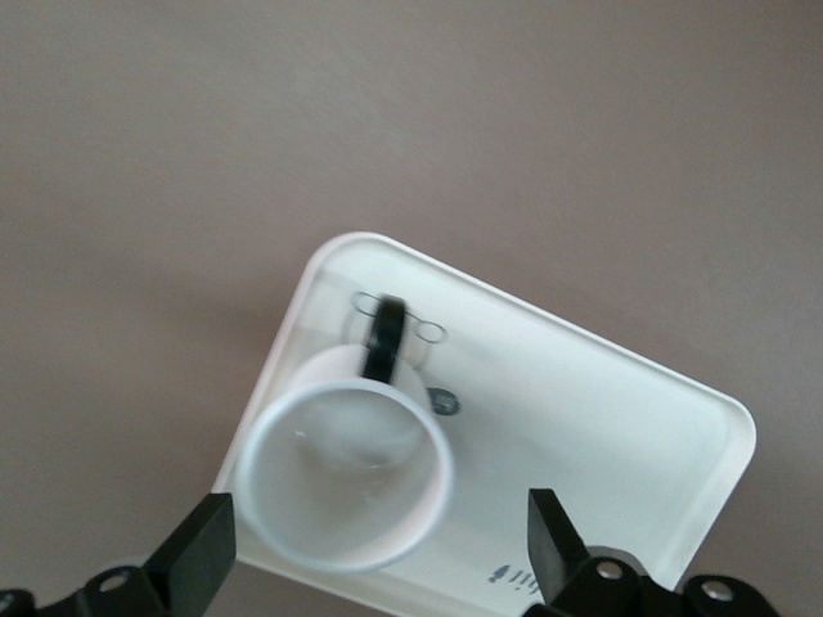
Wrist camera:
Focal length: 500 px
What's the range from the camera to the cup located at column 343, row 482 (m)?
about 0.30 m

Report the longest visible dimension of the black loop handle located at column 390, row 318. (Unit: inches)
about 2 in

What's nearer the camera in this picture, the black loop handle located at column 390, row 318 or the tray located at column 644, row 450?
the black loop handle

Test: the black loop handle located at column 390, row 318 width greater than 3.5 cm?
no

